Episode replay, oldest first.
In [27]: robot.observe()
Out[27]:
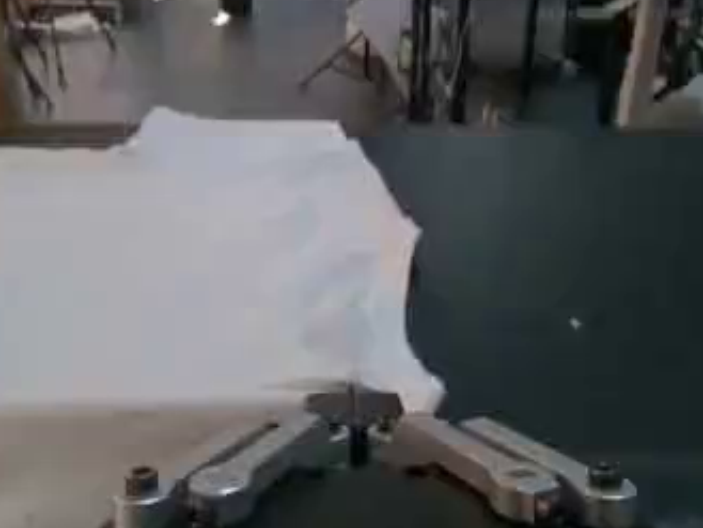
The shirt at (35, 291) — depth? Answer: ~0.39 metres.
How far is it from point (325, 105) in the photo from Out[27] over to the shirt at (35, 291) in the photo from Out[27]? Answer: ~3.06 metres.
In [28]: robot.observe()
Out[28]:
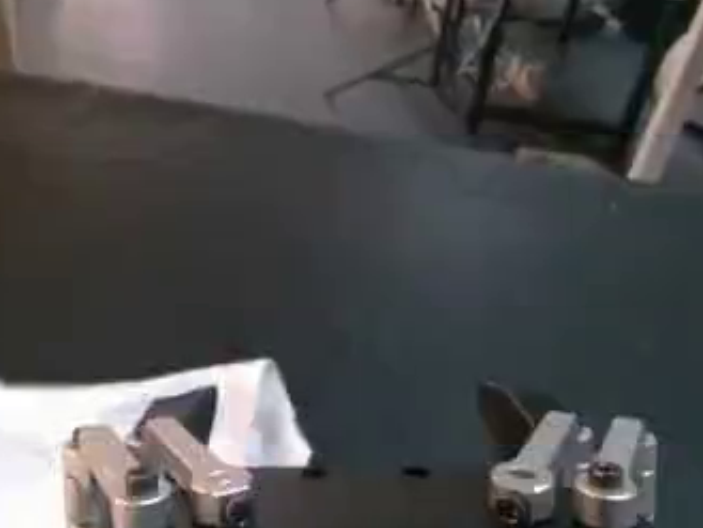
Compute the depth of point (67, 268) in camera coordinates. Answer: ~0.39 metres.
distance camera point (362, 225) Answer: ~0.46 metres.
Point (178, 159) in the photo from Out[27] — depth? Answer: ~0.59 metres.
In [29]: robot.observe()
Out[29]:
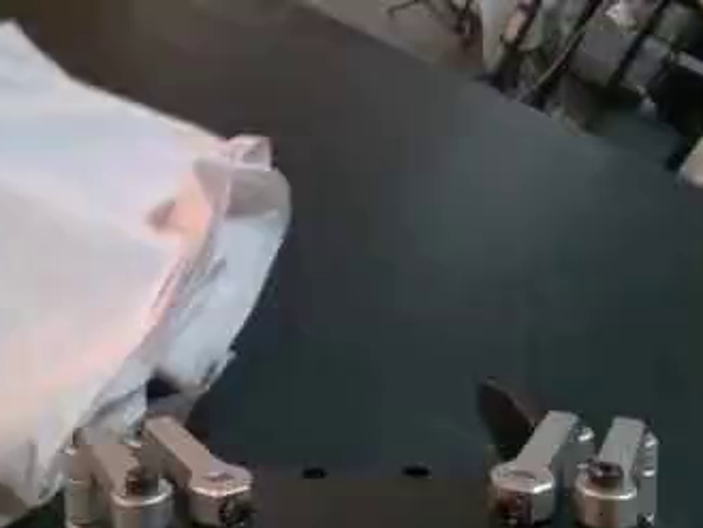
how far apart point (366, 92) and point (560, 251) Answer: ~0.19 metres.
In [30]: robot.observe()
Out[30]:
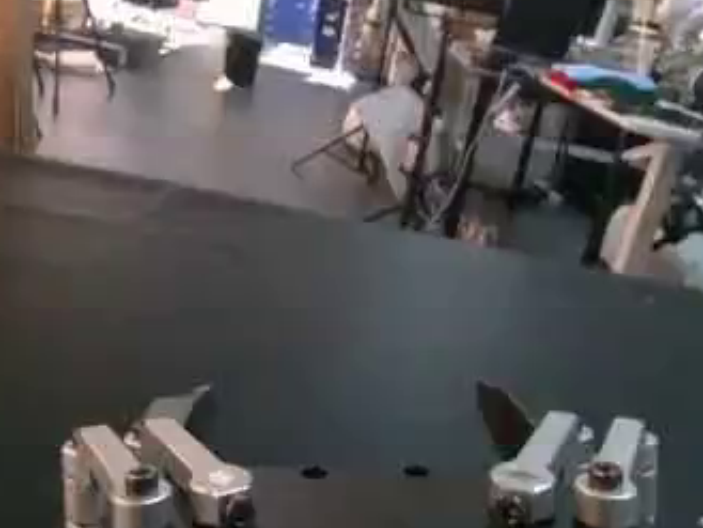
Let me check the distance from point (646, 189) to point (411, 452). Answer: ~1.49 metres.
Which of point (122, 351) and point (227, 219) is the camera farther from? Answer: Point (227, 219).
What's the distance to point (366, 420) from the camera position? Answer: ~0.37 metres.
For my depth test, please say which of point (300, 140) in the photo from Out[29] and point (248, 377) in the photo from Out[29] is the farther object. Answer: Point (300, 140) in the photo from Out[29].
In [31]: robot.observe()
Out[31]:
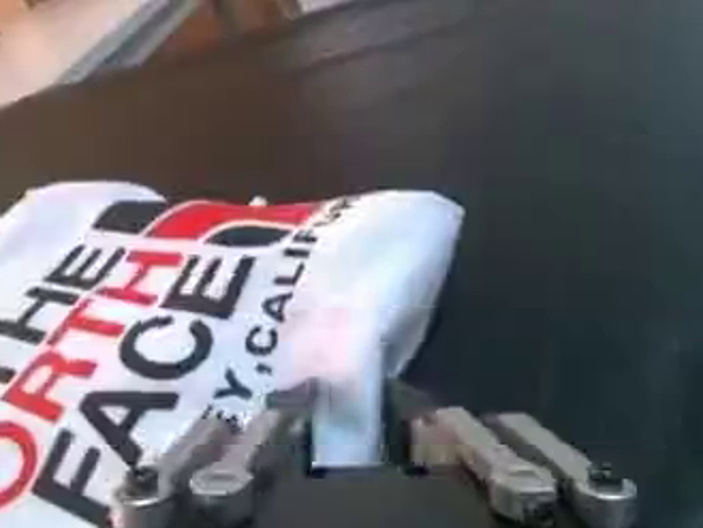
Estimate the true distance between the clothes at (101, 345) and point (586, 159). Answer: ~0.21 metres.
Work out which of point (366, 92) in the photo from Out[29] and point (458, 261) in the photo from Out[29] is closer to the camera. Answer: Point (458, 261) in the photo from Out[29].
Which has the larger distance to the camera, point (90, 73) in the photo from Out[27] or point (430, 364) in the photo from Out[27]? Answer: Point (90, 73) in the photo from Out[27].
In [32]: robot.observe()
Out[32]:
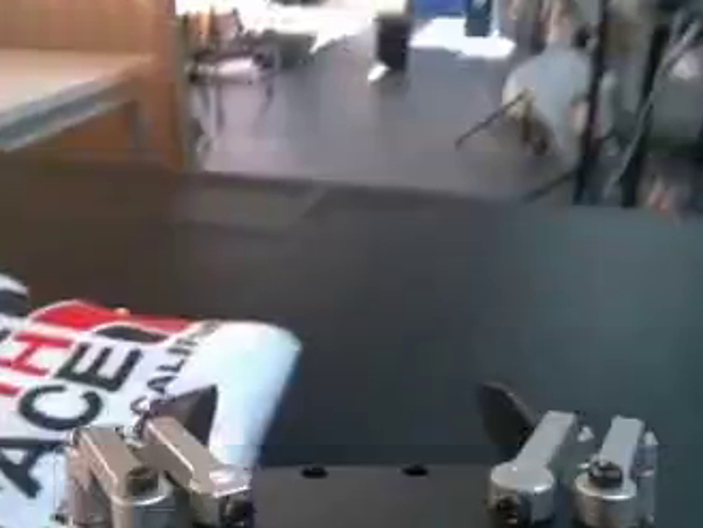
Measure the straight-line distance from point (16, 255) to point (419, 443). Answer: ~0.32 metres.
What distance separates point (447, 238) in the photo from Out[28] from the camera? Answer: ~0.47 metres.
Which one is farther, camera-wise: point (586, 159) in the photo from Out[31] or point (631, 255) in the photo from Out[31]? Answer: Point (586, 159) in the photo from Out[31].
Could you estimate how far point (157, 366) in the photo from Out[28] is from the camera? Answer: ~0.34 metres.
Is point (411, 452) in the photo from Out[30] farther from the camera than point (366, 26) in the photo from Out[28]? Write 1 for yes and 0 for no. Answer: 0
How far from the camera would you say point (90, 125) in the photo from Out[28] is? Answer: ~0.52 metres.
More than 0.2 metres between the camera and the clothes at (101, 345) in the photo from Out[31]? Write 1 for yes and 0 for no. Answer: 1
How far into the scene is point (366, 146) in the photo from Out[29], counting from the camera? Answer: ~0.46 metres.
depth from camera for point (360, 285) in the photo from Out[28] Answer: ~0.42 metres.
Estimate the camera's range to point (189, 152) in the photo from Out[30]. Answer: ~3.54 metres.
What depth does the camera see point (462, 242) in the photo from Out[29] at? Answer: ~0.41 metres.
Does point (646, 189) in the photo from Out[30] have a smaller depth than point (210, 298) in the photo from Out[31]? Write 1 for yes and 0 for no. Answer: 0
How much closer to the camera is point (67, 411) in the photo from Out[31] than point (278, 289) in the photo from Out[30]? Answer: 0.24 metres.
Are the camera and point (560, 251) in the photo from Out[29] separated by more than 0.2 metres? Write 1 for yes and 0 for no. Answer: 1
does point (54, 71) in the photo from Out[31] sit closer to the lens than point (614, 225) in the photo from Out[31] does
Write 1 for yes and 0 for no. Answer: 0
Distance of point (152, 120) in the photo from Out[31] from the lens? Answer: ~0.55 metres.
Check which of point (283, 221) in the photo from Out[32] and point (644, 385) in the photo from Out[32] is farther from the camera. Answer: Point (283, 221) in the photo from Out[32].
